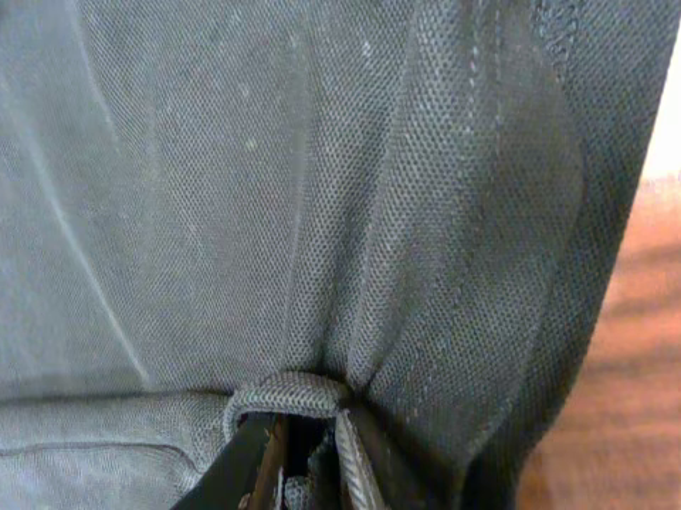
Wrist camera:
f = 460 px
camera depth of the point at [100, 241]: 0.119 m
camera depth of the point at [647, 378]: 0.078 m
camera depth of the point at [449, 89]: 0.081 m
camera depth of the point at [321, 64]: 0.091 m
camera depth of the point at [624, 118]: 0.076 m
